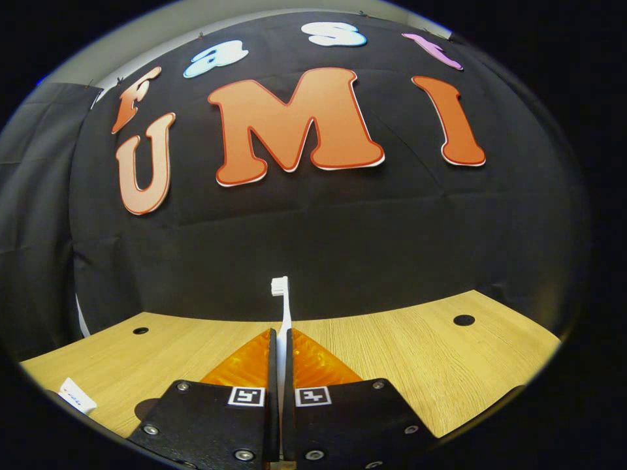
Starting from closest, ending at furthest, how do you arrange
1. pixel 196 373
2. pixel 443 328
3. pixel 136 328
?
pixel 196 373 < pixel 443 328 < pixel 136 328

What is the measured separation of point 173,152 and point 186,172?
81mm

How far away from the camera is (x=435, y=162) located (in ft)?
1.19

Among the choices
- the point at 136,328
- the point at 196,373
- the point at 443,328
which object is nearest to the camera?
the point at 196,373

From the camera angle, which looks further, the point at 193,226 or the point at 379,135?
the point at 193,226

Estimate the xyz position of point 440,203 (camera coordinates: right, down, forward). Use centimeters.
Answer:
(27.5, -7.7, 38.2)

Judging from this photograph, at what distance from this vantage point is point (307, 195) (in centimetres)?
39.6

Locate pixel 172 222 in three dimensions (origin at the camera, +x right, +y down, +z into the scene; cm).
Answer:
(-33.7, -3.6, 42.1)

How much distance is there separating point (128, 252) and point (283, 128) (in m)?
0.59

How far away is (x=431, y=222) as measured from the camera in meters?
0.39

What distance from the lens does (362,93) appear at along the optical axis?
0.34 m

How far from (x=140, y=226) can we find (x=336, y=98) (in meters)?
0.61

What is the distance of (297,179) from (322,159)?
2.61 inches

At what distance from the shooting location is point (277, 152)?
0.38 metres

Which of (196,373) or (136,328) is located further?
(136,328)

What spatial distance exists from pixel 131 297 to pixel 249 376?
0.69 meters

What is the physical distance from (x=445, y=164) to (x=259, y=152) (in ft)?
1.30

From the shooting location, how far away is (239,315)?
0.46 meters

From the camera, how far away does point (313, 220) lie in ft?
1.33

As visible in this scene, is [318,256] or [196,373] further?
[318,256]

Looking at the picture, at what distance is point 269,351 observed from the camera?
106mm

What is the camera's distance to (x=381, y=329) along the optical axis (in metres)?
0.38

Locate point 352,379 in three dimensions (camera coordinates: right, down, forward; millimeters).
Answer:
(23, 79, 78)
